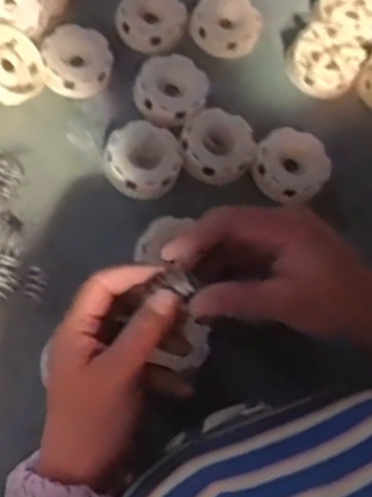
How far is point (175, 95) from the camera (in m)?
0.58
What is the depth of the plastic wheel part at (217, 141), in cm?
58.1
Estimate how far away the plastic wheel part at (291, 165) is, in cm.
58.0
